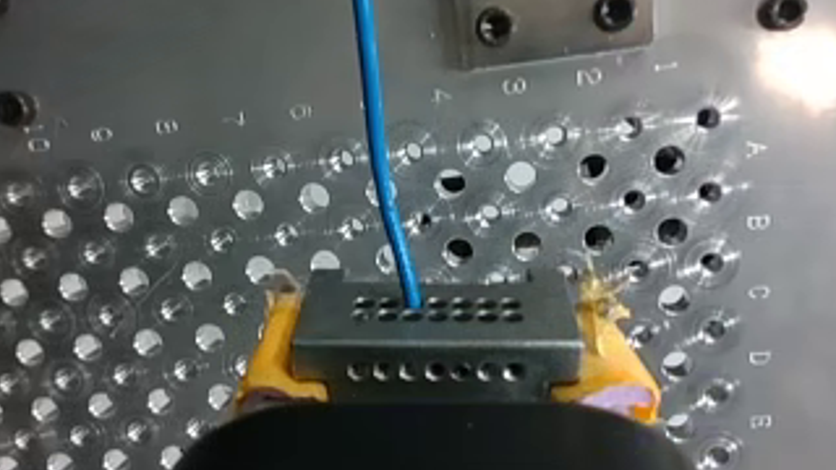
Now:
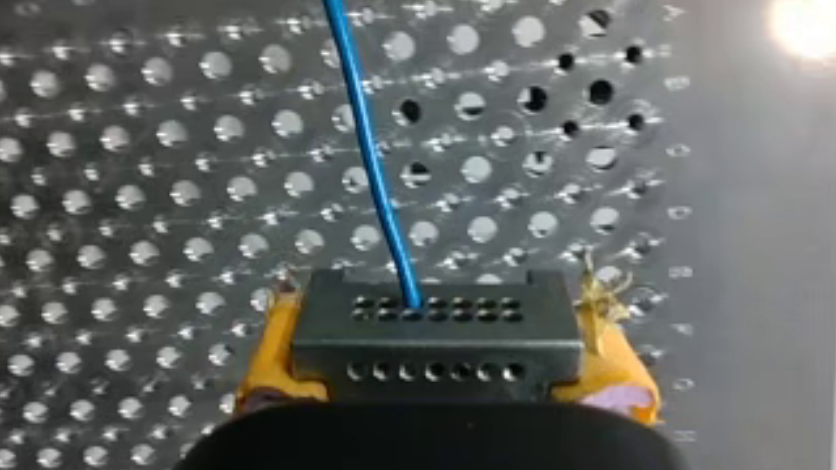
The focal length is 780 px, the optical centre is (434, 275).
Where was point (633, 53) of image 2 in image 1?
[709, 188]
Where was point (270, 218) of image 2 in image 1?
hidden
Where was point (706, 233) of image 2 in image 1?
[793, 381]
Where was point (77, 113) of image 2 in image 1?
[92, 255]
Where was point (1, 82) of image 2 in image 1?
[6, 221]
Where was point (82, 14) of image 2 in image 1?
[98, 148]
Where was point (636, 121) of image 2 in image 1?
[712, 261]
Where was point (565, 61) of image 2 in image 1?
[633, 198]
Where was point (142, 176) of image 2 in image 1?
[163, 321]
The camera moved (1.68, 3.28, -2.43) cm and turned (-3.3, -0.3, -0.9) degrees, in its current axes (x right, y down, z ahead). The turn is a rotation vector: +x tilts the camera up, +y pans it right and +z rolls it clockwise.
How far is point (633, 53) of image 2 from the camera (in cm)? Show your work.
Same point in image 1: (709, 188)
Lens distortion: small
Corrected for the turn = (709, 188) rotated by (3.3, 0.3, 0.9) degrees = (718, 146)
Parallax in y = 146 - 53 = 93 px
Pixels from centre = 146 - 275 = -129 px
Depth = (focal length * move down - pixels from centre * move ahead) / parallax = (780 * 3.28 - (-129) * (-2.43)) / 93 = (2558.4 - 313.47) / 93 = 2244.93 / 93 = 24.1 cm
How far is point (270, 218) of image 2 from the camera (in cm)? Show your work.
Same point in image 1: hidden, so can't triangulate
Estimated depth ~ 27.0 cm
